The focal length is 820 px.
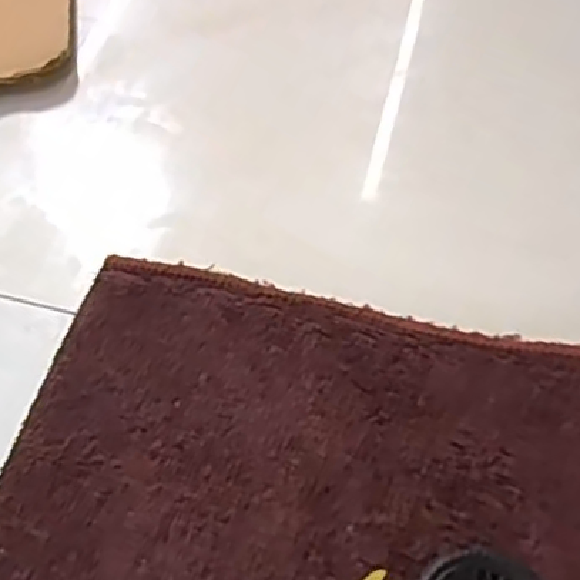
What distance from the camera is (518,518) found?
25.0 centimetres

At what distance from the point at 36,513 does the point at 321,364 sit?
9.9cm

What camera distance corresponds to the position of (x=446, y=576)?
0.765 ft

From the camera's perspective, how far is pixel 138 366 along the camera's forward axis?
0.28 metres

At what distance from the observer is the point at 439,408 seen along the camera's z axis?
269 millimetres

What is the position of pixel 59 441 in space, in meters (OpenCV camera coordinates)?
(-0.074, 0.047, 0.266)

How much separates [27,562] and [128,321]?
0.08m

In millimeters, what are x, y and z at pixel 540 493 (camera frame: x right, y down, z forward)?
(72, 57, 254)

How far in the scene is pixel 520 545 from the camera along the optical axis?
0.809ft

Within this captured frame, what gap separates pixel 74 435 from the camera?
0.877ft

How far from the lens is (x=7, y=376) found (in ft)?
0.94

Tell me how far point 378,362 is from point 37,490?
114 mm

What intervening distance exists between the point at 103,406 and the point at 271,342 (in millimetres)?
59

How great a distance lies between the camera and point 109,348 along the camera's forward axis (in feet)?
0.93

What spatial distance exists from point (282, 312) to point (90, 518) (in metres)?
0.09

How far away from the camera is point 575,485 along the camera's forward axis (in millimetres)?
255

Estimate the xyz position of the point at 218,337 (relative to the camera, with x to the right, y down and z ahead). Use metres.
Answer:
(-0.025, 0.015, 0.283)
